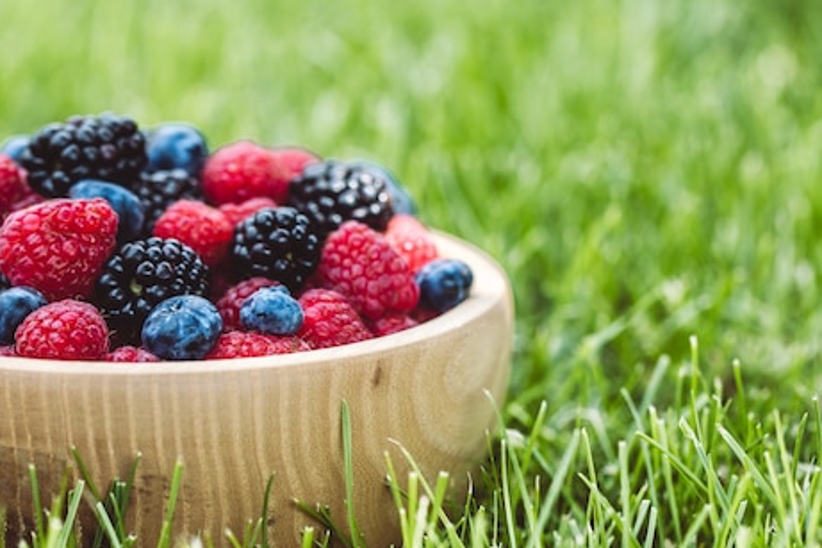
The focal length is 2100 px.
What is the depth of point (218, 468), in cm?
37.3
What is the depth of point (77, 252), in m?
0.391
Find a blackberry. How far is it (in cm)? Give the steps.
Position in the image: (84, 154)
Opposite edges: (22, 165), (145, 141)
Size in the image = √((145 − 22)² + (165 − 141)²) = 125 px
Physical size ≈ 2.5 cm
Depth = focal length × physical size ÷ size in the image = 2100 × 2.5 ÷ 125 = 42.0 cm
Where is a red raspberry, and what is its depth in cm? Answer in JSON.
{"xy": [57, 245], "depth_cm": 39.0}
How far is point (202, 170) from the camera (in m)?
0.451
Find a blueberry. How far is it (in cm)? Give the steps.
Position in the image: (182, 329)
Opposite edges: (141, 340), (220, 316)
Size in the image = √((220 − 141)² + (340 − 316)²) = 83 px
Physical size ≈ 1.5 cm
Depth = focal length × physical size ÷ size in the image = 2100 × 1.5 ÷ 83 = 38.0 cm
